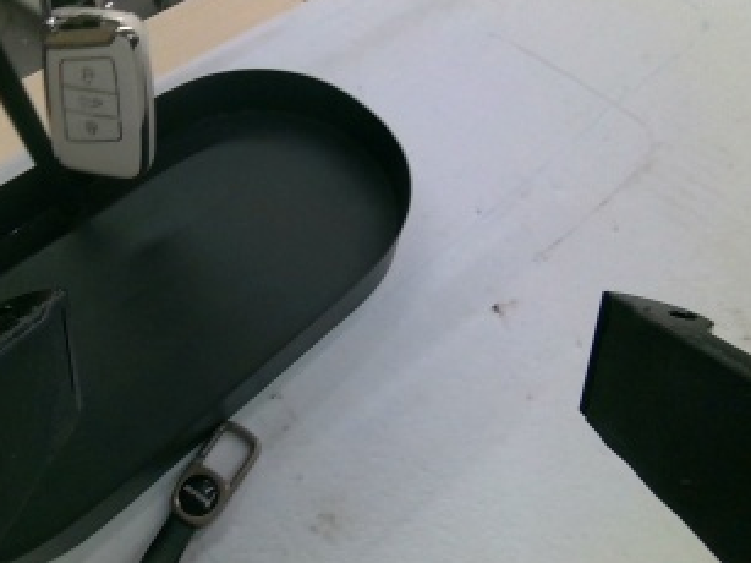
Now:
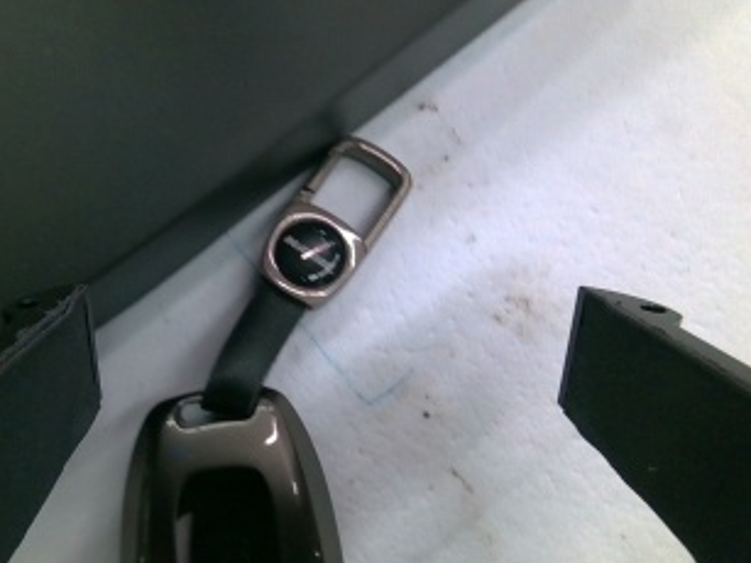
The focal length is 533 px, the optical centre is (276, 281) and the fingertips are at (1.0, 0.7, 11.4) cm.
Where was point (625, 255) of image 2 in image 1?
[393, 484]
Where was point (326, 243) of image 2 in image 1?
[208, 488]
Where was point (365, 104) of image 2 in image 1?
[239, 398]
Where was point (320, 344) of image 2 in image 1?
[207, 549]
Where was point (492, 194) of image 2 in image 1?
[313, 449]
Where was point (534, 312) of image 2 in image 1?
[336, 524]
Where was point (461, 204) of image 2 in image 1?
[293, 457]
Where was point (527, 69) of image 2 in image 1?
[336, 368]
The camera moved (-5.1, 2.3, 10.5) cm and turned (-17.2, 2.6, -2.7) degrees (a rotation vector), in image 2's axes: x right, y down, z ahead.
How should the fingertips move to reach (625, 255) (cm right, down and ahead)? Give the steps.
Same point in image 1: (393, 484)
Lens distortion: small
Without the rotation = (393, 484) rotated by (17.2, -2.6, 2.7) degrees = (356, 318)
Shift in x = 356 − 625 = -269 px
Pixels from centre = 356 − 276 = 80 px
Depth = (focal length × move right − pixels from centre × move ahead) / shift = (533 × (-5.1) − 80 × 10.5) / (-269) = (-2718.3 − 840) / (-269) = -3558.3 / (-269) = 13.2 cm
Right of the camera = (x − centre x) × depth / focal length = (625 − 276) × 13.2 / 533 = 8.6 cm
Down from the camera = (y − centre y) × depth / focal length = (255 − 281) × 13.2 / 533 = -0.6 cm
From the fingertips = (right, down, depth) − fingertips = (8.6, -0.6, 13.2) − (1.0, 0.7, 11.4) = (7.6, -1.3, 1.8) cm
Between the fingers? no
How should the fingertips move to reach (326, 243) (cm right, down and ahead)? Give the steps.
Same point in image 1: (208, 488)
Lens distortion: small
Without the rotation = (208, 488) rotated by (17.2, -2.6, 2.7) degrees = (183, 316)
Shift in x = 183 − 326 = -143 px
Pixels from centre = 183 − 276 = -93 px
Depth = (focal length × move right − pixels from centre × move ahead) / shift = (533 × (-5.1) − (-93) × 10.5) / (-143) = (-2718.3 − (-976.5)) / (-143) = -1741.8 / (-143) = 12.2 cm
Right of the camera = (x − centre x) × depth / focal length = (326 − 276) × 12.2 / 533 = 1.1 cm
Down from the camera = (y − centre y) × depth / focal length = (243 − 281) × 12.2 / 533 = -0.9 cm
From the fingertips = (right, down, depth) − fingertips = (1.1, -0.9, 12.2) − (1.0, 0.7, 11.4) = (0.1, -1.6, 0.8) cm
Between the fingers? maybe
